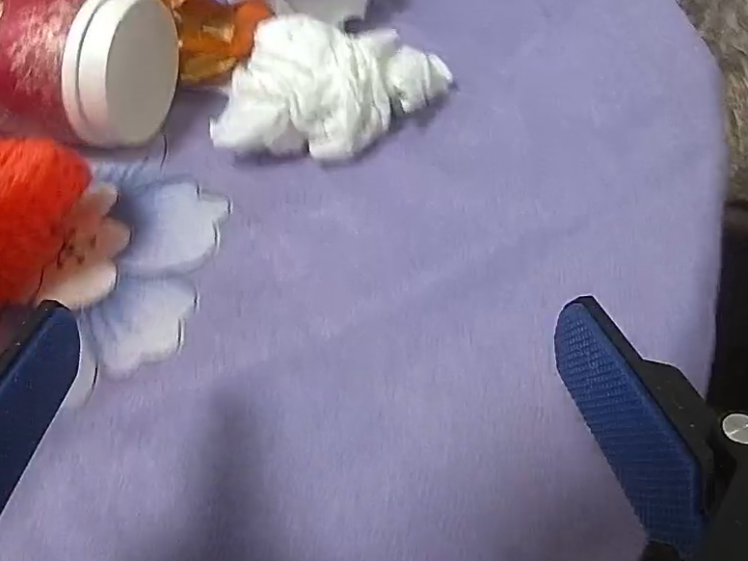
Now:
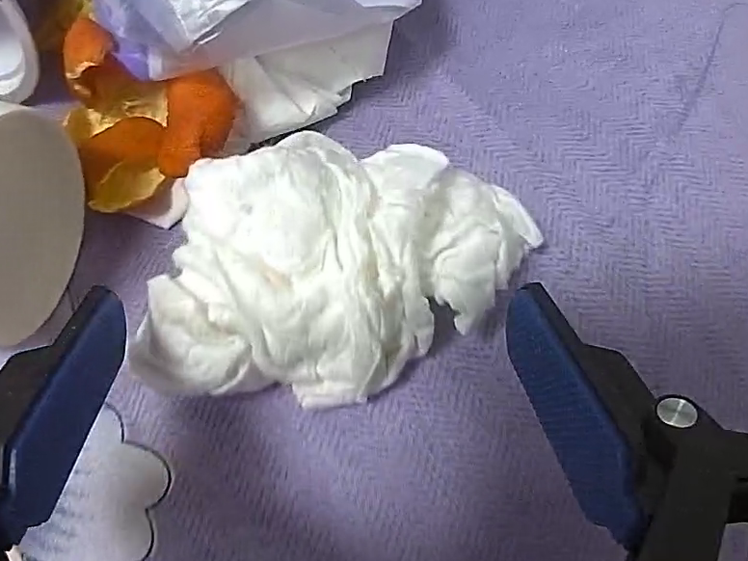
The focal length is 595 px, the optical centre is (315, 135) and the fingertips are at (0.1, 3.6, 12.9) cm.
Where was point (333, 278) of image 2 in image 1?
[334, 69]
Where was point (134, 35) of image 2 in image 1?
out of view
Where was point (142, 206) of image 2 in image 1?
[214, 78]
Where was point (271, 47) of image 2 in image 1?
out of view
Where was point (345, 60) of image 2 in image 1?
[341, 5]
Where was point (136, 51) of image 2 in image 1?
out of view
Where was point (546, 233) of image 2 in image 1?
[457, 78]
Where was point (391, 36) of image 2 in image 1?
out of view
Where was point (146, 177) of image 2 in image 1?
[217, 64]
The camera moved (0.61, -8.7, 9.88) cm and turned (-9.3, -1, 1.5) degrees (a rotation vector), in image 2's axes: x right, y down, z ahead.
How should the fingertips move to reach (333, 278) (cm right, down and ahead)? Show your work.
Match in image 1: (334, 69)
Lens distortion: small
With the camera's turn undone = (334, 69) rotated by (9.3, 1, -1.5) degrees = (342, -32)
Shift in y = -32 - 278 = -310 px
Pixels from centre = -32 - 135 = -167 px
Depth = (focal length * move down - pixels from centre * move ahead) / shift = (595 * (-8.7) - (-167) * 9.88) / (-310) = (-5176.5 - (-1649.96)) / (-310) = -3526.54 / (-310) = 11.4 cm
Right of the camera = (x - centre x) * depth / focal length = (333 - 315) * 11.4 / 595 = 0.3 cm
Down from the camera = (y - centre y) * depth / focal length = (278 - 135) * 11.4 / 595 = 2.7 cm
Offset = (right, down, depth) - fingertips = (0.3, 2.7, 11.4) - (0.1, 3.6, 12.9) = (0.2, -0.9, -1.5) cm
Between the fingers? maybe
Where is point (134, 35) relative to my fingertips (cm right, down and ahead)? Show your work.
Match in image 1: out of view, so can't triangulate
Depth by eye ~ 14.2 cm
Right of the camera ~ -4.5 cm
Down from the camera ~ -2.5 cm
Offset = (right, down, depth) - fingertips = (-4.5, -2.5, 14.2) - (0.1, 3.6, 12.9) = (-4.6, -6.1, 1.3) cm
Between the fingers? no
